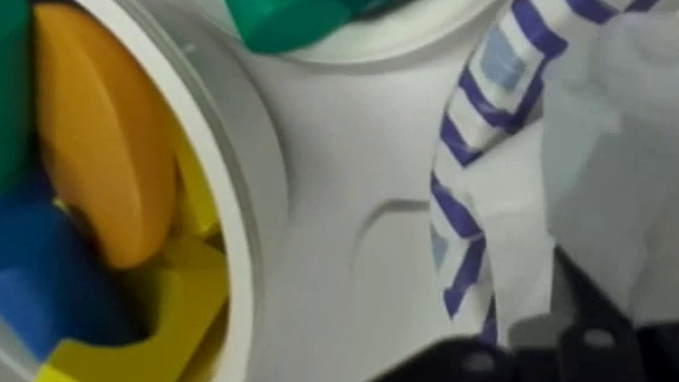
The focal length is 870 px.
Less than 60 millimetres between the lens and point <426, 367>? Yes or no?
no
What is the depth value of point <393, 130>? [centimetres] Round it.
24 centimetres
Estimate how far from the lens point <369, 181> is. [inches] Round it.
10 inches
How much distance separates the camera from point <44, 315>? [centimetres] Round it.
24 centimetres
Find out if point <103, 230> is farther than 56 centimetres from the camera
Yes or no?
no
